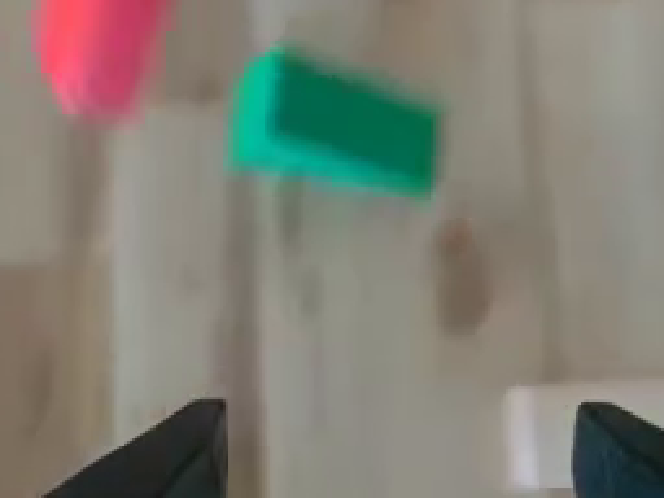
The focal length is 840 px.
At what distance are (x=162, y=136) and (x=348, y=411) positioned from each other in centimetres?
10.2

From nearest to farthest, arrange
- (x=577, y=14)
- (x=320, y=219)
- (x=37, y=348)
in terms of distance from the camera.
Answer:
(x=37, y=348) → (x=320, y=219) → (x=577, y=14)

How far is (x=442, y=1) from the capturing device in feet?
0.941

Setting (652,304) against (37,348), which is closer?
(37,348)

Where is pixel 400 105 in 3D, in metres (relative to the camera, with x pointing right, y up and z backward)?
(0.022, 0.045, -0.267)

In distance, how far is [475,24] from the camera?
0.287m

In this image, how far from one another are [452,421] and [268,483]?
60 mm

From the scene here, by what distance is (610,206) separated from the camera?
28.1cm

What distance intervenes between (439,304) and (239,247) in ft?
0.213

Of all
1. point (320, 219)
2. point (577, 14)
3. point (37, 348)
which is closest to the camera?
point (37, 348)

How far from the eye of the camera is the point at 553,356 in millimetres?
267

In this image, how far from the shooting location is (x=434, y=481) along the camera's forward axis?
0.252 m

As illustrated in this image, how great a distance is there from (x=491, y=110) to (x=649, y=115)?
5.7cm

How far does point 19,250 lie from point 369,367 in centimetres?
11.0

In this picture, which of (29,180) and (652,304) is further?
(652,304)

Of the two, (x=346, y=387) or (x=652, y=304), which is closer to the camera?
(x=346, y=387)

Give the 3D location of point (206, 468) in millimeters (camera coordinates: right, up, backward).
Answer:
(-13, -23, -88)

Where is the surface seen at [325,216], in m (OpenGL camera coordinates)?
(-0.002, 0.010, -0.264)

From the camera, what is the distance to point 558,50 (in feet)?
0.953

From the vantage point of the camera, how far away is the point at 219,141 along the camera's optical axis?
26.4 cm

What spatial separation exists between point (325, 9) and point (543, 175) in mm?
90

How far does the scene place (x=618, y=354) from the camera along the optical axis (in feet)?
0.888

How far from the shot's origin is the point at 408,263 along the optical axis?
0.266 metres
